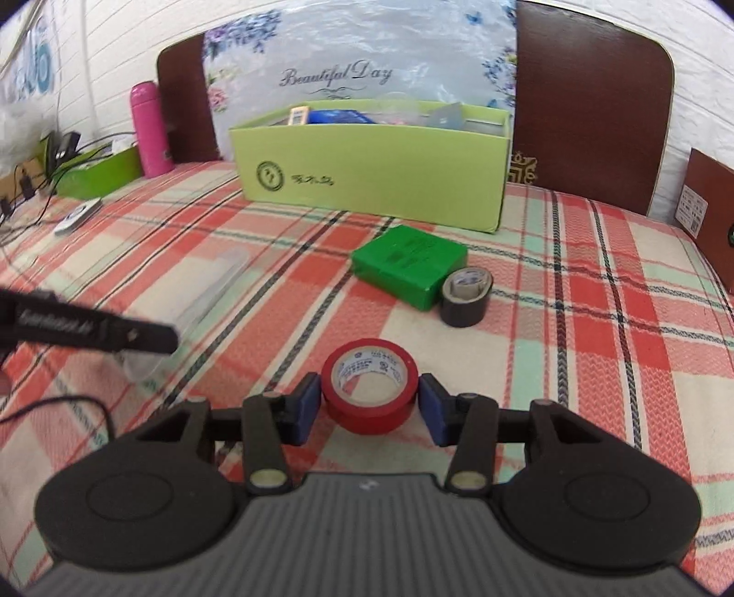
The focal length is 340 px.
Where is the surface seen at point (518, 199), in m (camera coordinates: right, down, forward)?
(0.167, -0.108, 0.341)

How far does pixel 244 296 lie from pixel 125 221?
0.957ft

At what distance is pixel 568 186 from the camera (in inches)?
14.62

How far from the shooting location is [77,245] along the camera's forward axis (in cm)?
33.8

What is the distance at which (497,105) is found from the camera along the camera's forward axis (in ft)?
1.146

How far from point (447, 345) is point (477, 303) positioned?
3.1cm

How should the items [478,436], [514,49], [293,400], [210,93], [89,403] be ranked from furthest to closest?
[210,93], [514,49], [89,403], [293,400], [478,436]

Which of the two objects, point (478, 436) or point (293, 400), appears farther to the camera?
point (293, 400)

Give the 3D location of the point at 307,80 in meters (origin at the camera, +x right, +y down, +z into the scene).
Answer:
(-0.086, -0.311, 0.414)

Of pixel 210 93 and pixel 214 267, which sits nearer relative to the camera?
pixel 214 267

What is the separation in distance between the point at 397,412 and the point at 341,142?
243 mm

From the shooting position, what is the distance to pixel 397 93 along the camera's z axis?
38.6 cm

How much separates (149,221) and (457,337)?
38.6 centimetres

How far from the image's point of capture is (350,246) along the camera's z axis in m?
0.281

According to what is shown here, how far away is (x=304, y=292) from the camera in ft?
0.779

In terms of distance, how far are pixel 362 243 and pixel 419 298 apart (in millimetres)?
91

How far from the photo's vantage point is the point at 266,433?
0.074 metres

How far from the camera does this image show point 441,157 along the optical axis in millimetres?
258

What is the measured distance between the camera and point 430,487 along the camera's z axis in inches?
2.15

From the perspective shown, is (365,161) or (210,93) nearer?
(365,161)

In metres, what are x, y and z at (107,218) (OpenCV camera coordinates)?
(-0.387, -0.117, 0.390)

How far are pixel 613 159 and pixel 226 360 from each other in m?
0.465

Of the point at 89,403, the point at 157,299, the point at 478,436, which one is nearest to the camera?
the point at 478,436
